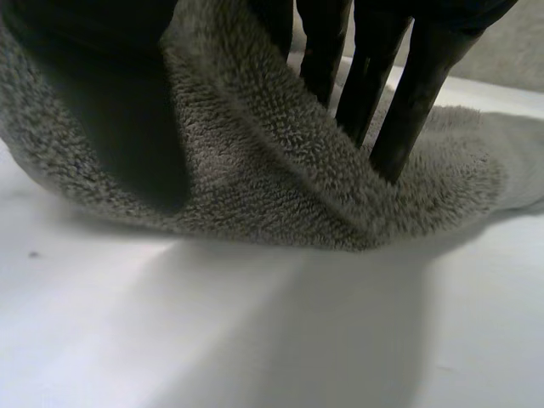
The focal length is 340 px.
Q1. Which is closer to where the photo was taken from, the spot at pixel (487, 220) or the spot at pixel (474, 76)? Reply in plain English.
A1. Of the spot at pixel (487, 220) and the spot at pixel (474, 76), the camera is closer to the spot at pixel (487, 220).

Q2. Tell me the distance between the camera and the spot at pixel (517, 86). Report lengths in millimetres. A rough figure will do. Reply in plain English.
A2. The spot at pixel (517, 86) is at a depth of 548 mm.

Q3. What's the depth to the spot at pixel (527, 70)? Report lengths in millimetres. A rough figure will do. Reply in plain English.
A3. Relative to the camera, the spot at pixel (527, 70) sits at a depth of 533 mm.

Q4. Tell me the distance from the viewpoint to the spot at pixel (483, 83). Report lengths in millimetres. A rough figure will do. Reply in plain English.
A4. Relative to the camera, the spot at pixel (483, 83) sits at a depth of 565 mm.

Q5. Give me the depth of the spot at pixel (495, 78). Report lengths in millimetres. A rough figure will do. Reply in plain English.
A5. Relative to the camera, the spot at pixel (495, 78) sits at a depth of 562 mm.

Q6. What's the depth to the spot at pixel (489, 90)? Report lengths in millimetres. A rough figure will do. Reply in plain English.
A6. The distance from the camera to the spot at pixel (489, 90) is 527 mm.

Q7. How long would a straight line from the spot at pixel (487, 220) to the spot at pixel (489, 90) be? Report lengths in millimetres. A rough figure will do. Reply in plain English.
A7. The spot at pixel (487, 220) and the spot at pixel (489, 90) sit about 481 mm from each other.

